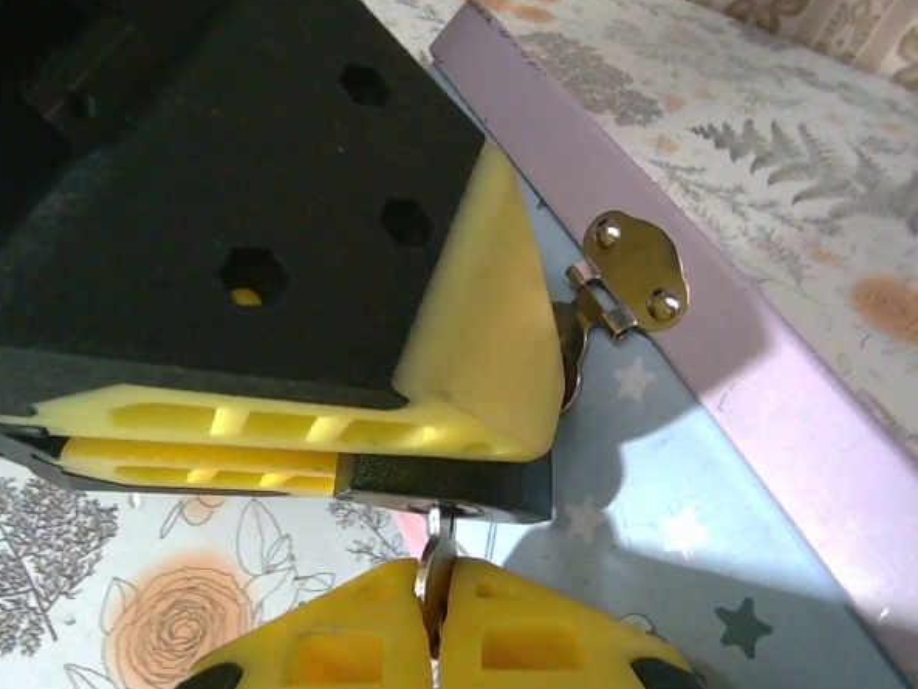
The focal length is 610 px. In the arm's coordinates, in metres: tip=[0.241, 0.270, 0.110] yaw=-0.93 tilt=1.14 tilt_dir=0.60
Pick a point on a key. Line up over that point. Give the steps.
Key: pixel (434, 556)
Where the gripper would land: (434, 595)
Error right in the picture ~ -0.002 m
Error up in the picture ~ 0.001 m
Picture right, in the arm's axes = (cos(yaw), sin(yaw)) = (cos(-0.93), sin(-0.93)) = (0.598, -0.802)
Picture up, in the arm's axes = (-sin(yaw), cos(yaw)) = (0.802, 0.598)
Move = error right * picture right + error up * picture up = -0.002 * (0.598, -0.802) + 0.001 * (0.802, 0.598) = (0.000, 0.002) m
Goal = tip + move = (0.241, 0.270) + (0.000, 0.002) = (0.241, 0.272) m
Length of the move = sqrt(0.000**2 + 0.002**2) = 0.002 m
Lined up already (within 0.02 m)? 0.002 < 0.02, so yes
